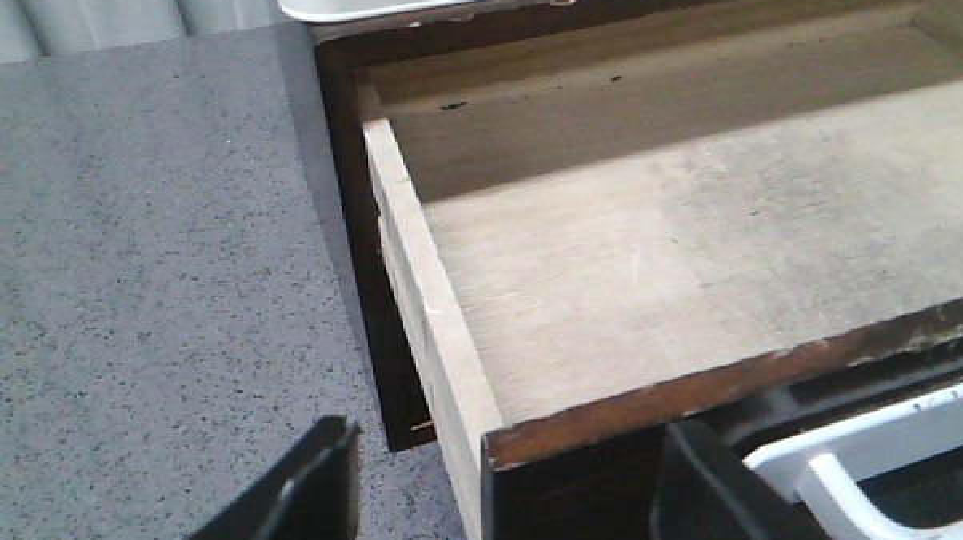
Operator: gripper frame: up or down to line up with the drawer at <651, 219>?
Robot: down
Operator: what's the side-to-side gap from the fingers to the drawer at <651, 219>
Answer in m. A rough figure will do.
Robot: right: 0.06
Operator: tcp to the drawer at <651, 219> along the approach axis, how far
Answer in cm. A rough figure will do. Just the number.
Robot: 21
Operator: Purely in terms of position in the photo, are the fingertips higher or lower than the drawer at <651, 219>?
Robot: lower
